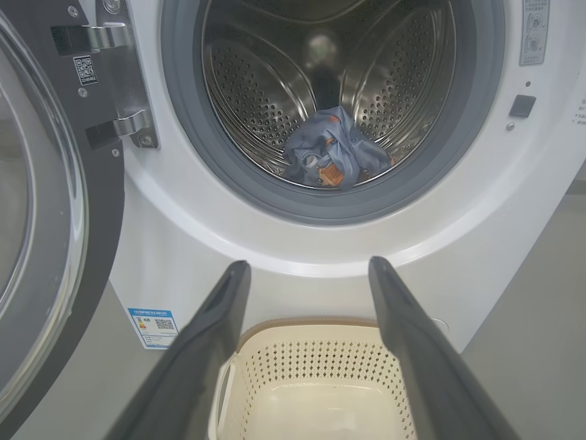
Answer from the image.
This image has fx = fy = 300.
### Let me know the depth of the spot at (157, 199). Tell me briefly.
The depth is 33.7 centimeters.

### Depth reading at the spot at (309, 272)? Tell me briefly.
I'd estimate 39.5 centimeters.

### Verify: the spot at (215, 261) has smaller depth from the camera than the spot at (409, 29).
yes

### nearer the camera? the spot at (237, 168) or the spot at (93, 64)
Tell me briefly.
That would be the spot at (93, 64).

